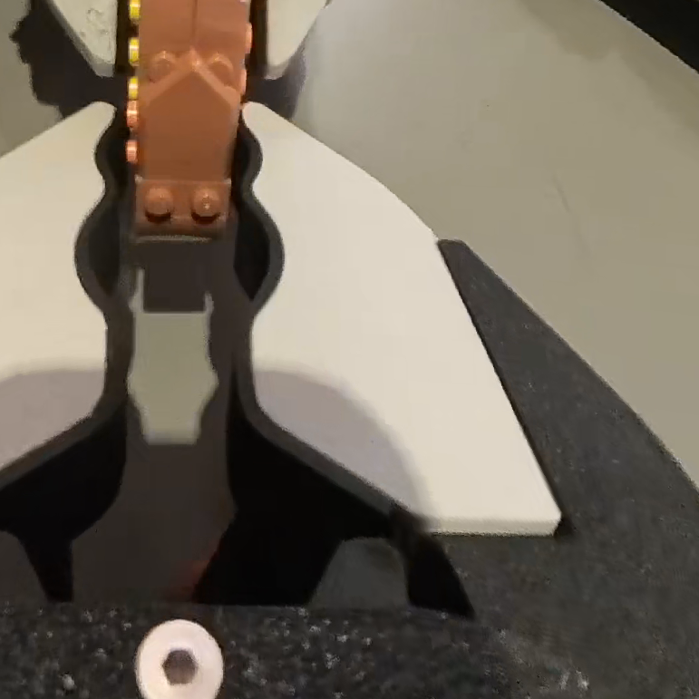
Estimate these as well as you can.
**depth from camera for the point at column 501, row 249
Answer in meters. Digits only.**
0.205

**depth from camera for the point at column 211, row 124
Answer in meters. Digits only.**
0.105

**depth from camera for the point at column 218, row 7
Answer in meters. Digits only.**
0.094

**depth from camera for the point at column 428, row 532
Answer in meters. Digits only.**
0.072

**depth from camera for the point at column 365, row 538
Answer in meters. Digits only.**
0.070

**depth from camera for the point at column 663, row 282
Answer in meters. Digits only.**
0.207

